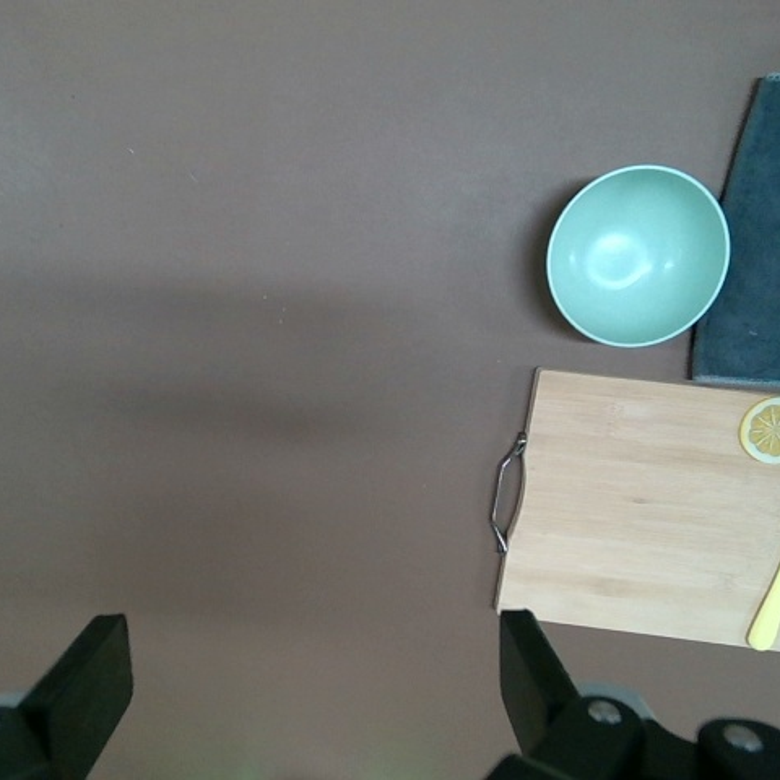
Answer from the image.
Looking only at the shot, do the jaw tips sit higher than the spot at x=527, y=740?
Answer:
yes
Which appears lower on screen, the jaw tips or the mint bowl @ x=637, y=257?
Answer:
the jaw tips
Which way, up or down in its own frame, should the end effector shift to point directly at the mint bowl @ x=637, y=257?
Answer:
up
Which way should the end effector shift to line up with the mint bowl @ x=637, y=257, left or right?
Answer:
right
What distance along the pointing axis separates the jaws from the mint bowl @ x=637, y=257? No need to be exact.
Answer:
roughly 36 centimeters
